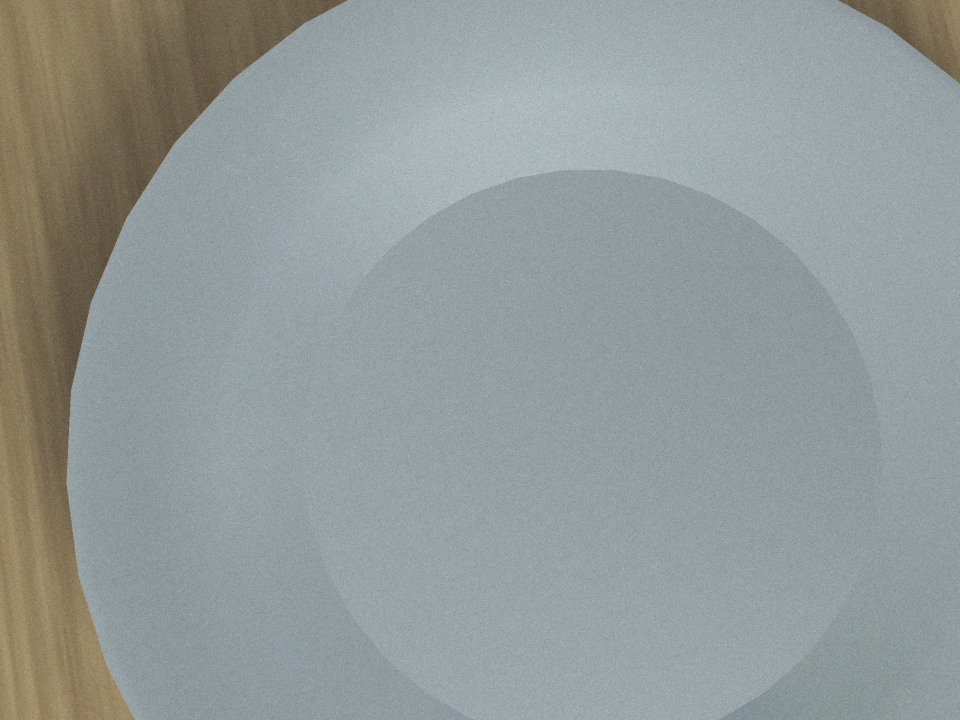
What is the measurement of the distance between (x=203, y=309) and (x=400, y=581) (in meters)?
0.077

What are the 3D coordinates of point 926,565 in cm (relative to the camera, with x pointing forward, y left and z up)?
(36.0, -10.1, -4.7)

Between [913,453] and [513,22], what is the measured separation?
0.137 metres

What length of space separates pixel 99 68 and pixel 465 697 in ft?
0.575

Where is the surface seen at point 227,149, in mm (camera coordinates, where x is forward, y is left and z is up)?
(363, 58, 48)

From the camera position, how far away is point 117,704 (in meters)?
0.363

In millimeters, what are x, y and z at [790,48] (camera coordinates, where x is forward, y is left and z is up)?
(370, -72, 73)

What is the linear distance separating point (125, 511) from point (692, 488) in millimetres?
129

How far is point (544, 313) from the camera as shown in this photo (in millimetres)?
374

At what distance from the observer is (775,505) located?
0.366 metres

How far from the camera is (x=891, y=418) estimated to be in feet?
1.210

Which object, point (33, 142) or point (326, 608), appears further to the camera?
point (33, 142)

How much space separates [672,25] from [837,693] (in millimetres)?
158

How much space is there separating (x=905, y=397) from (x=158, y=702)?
0.182 m

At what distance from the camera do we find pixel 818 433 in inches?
14.53

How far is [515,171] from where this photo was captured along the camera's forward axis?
1.243ft

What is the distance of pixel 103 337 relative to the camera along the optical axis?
35.4 centimetres

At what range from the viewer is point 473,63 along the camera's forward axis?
37.3 centimetres

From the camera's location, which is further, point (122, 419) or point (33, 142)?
point (33, 142)

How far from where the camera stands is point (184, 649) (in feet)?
1.140
